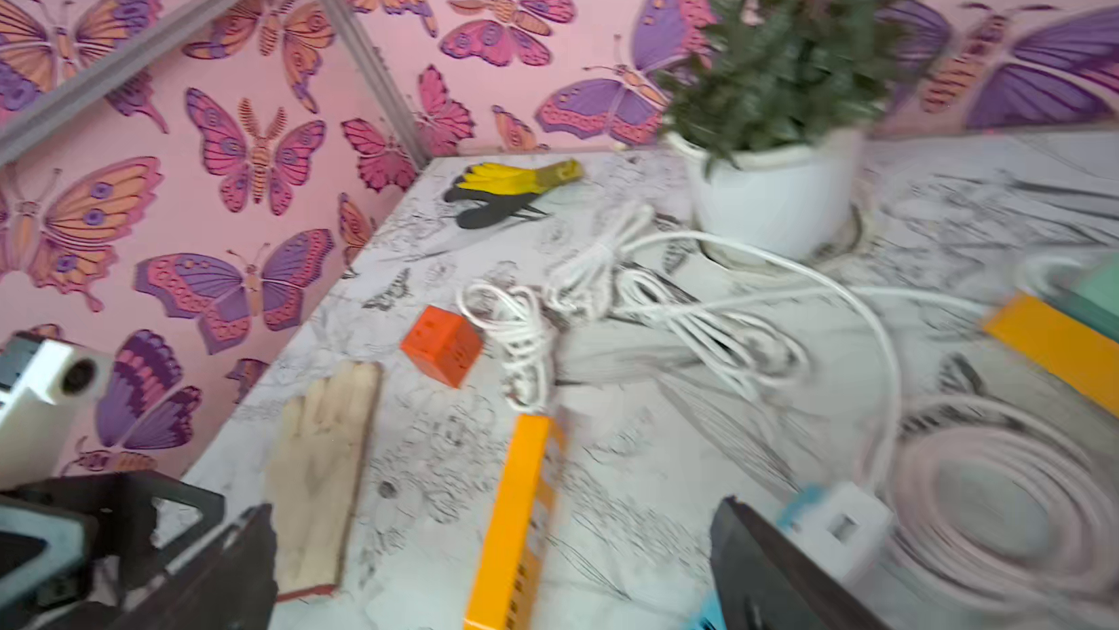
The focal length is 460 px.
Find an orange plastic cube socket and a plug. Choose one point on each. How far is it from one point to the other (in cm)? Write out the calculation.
Orange plastic cube socket: pixel (444, 343), depth ≈ 49.4 cm
Plug: pixel (841, 527), depth ≈ 23.8 cm
Difference in the image plane ≈ 24.0 cm
Depth difference = 49.4 − 23.8 = 25.6 cm
Straight-line distance = √(difference in the image plane² + depth difference²) = √(24.0² + 25.6²) = 35.1 cm
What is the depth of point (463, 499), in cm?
43.5
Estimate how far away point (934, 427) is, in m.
0.320
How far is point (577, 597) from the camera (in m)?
0.347
